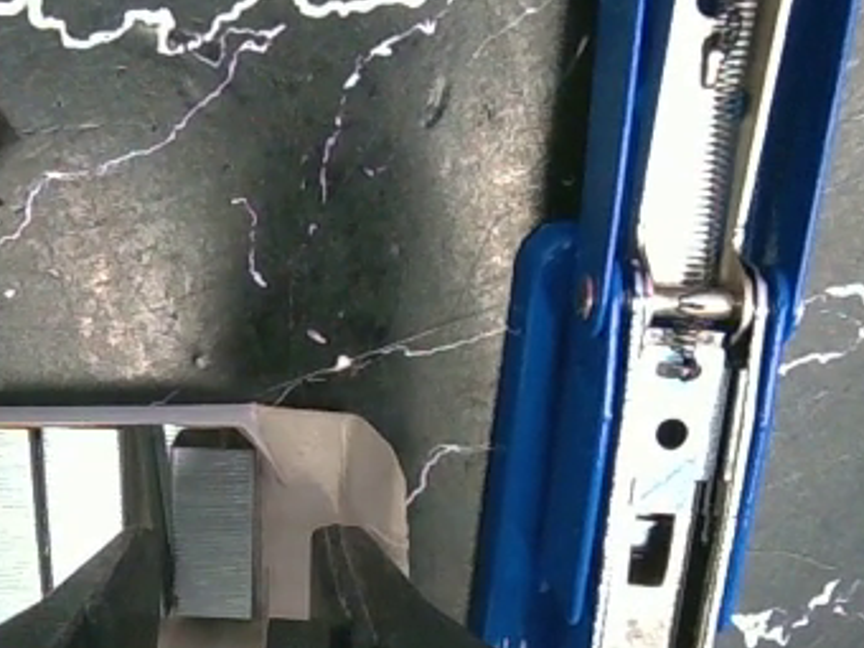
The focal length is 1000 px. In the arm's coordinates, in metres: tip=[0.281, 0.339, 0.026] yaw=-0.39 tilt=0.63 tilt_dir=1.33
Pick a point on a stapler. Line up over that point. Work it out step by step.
Stapler: pixel (720, 191)
Spot straight below the gripper: (234, 543)
Gap right in the image ≈ 0.059 m
Gap up in the image ≈ 0.053 m
Image right, in the arm's axes = (cos(yaw), sin(yaw)) = (cos(-0.39), sin(-0.39)) = (0.925, -0.380)
Image up, in the arm's axes = (-sin(yaw), cos(yaw)) = (0.380, 0.925)
Move = gap right × image right + gap up × image up = 0.059 × (0.925, -0.380) + 0.053 × (0.380, 0.925) = (0.075, 0.027) m
Target = tip + move = (0.281, 0.339) + (0.075, 0.027) = (0.356, 0.366) m
Length of the move = √(0.075² + 0.027²) = 0.080 m
Already lined up (within 0.02 m)? 0.080 ≥ 0.02, so no
